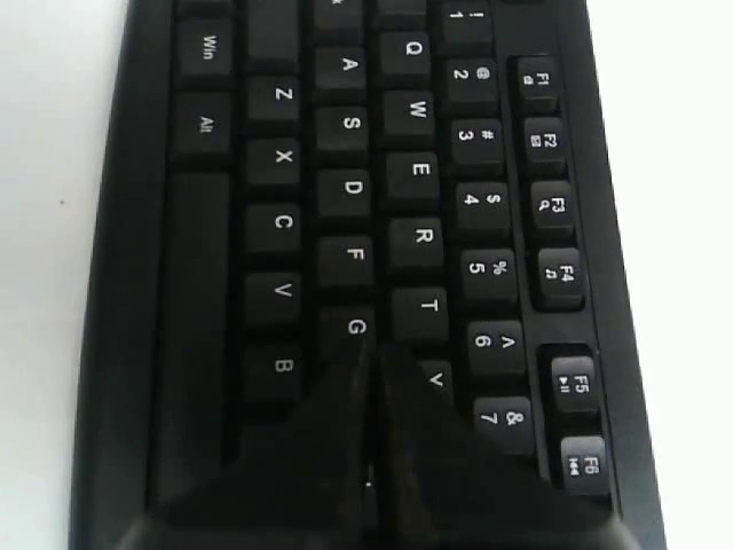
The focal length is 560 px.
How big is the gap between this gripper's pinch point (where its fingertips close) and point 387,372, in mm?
25

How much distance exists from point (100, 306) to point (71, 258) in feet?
0.082

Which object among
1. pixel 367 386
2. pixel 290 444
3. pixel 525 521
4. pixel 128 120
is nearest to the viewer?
pixel 525 521

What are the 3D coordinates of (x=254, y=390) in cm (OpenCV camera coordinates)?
(-2.7, 3.4, 13.9)

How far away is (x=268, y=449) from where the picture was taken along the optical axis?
7.3 cm

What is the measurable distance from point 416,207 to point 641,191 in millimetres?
76

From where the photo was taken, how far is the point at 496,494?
0.200ft

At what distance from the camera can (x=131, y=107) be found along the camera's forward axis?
16.1 centimetres

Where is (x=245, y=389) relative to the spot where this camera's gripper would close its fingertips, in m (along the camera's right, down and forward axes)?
(-0.031, 0.000, 0.019)

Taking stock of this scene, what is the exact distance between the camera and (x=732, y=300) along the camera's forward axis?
17.0 cm

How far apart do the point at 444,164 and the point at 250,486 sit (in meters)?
0.113

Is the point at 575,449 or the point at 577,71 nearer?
the point at 575,449

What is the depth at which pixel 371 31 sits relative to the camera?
16.7 centimetres

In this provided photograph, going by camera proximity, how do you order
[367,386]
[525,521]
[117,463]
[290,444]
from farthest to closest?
[117,463], [367,386], [290,444], [525,521]

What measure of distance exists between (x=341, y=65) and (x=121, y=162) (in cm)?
6.7

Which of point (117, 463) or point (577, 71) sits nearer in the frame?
point (117, 463)

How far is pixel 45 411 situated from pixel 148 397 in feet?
0.117

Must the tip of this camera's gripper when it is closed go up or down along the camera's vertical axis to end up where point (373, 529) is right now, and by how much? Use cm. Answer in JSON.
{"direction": "down", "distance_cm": 3.0}

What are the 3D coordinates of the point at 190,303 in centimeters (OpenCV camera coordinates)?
(-4.5, 1.3, 14.5)

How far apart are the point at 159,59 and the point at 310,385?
0.103 m

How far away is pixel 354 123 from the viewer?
15.8cm

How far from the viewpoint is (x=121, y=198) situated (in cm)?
15.5

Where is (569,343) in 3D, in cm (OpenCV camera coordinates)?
(5.3, 2.4, 14.7)

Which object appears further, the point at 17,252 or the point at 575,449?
the point at 17,252

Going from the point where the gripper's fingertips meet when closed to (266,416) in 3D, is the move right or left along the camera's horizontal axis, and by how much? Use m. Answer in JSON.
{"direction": "left", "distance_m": 0.026}

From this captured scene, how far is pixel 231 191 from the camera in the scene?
153 millimetres

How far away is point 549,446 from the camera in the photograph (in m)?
0.139
